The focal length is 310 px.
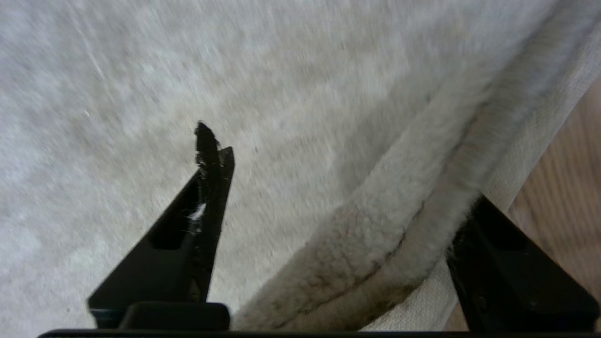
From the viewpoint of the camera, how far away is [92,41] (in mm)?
270

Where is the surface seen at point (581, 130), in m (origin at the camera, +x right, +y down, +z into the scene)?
(0.231, -0.034, 0.250)

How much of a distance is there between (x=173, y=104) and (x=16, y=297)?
14.35 inches

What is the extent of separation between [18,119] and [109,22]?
0.523ft

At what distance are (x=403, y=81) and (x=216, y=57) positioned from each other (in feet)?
0.52

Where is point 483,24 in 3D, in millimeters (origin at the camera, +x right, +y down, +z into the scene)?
(132, -108, 219)

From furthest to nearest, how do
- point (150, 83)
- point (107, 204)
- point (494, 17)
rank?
point (107, 204), point (150, 83), point (494, 17)

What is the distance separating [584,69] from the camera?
23.0 centimetres

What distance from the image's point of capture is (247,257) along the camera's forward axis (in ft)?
1.06

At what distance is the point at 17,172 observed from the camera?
1.106 feet

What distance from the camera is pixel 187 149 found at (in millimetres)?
299

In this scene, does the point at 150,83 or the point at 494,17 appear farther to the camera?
the point at 150,83

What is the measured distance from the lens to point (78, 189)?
0.33 m

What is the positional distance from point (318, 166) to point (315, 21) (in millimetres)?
121

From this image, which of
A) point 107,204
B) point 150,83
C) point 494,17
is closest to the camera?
point 494,17

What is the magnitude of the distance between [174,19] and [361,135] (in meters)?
0.18

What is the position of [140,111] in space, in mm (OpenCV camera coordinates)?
(-158, -59, 292)

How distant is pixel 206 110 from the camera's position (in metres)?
0.28

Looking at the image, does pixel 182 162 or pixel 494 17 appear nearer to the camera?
pixel 494 17

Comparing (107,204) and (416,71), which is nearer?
(416,71)

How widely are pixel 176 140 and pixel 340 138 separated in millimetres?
160

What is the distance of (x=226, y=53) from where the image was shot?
25.7cm

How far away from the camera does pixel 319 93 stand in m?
0.26
